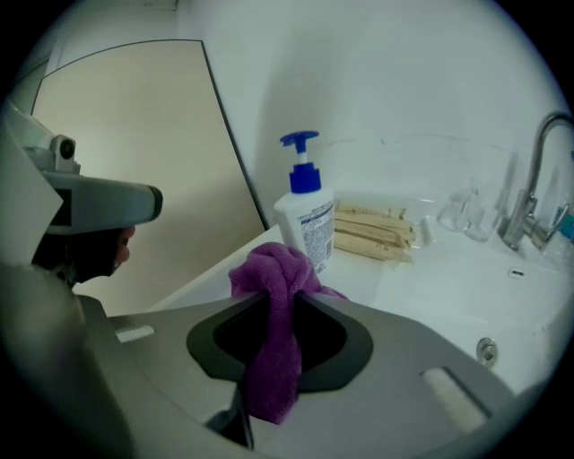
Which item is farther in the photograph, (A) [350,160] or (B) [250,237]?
(B) [250,237]

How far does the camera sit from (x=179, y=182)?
0.410 m

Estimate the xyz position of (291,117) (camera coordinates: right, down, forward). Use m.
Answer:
(0.011, -0.321, 0.335)

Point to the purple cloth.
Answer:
(271, 359)

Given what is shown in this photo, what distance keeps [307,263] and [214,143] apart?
60.7 cm

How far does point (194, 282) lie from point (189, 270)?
381 millimetres

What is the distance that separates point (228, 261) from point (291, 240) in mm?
131

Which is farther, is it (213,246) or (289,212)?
(213,246)

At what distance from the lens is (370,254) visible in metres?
0.186

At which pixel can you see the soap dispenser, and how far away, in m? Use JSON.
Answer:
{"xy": [306, 225], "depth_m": 0.126}

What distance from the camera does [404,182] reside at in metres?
0.239

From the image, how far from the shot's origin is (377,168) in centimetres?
26.7

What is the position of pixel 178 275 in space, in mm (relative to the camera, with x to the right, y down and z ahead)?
(-420, 187, 422)

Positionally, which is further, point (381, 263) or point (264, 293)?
point (381, 263)

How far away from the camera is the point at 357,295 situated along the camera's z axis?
5.83 inches

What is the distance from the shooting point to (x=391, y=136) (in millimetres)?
214

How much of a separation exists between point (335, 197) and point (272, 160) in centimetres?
27.0

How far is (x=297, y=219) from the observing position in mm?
122

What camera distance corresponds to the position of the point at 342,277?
174 millimetres
